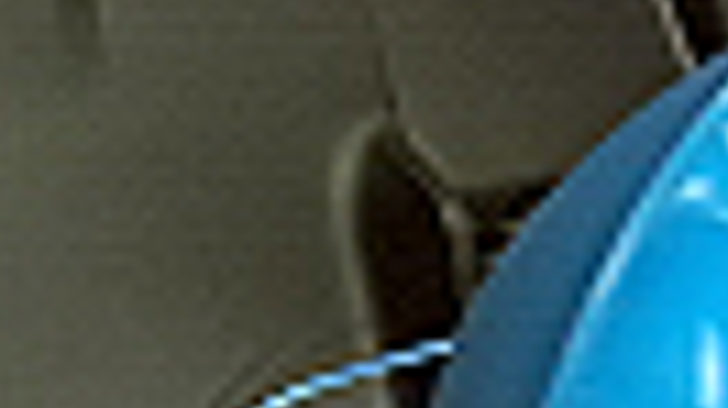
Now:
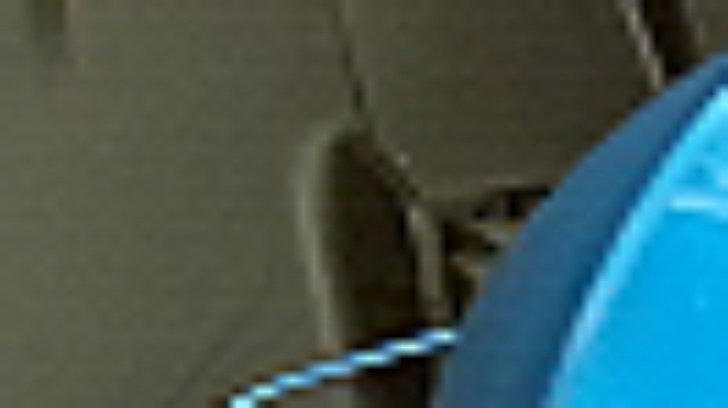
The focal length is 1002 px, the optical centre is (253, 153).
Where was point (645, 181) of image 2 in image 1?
on the gripper
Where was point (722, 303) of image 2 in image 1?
moved
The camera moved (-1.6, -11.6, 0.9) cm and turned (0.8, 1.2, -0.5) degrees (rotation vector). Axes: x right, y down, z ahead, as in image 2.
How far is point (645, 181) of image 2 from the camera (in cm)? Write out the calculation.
Same point in image 1: it moves with the camera, so can't triangulate
Estimated depth ≈ 12.2 cm
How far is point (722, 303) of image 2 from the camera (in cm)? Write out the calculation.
Same point in image 1: it moved, so can't triangulate
Estimated depth ≈ 17.4 cm
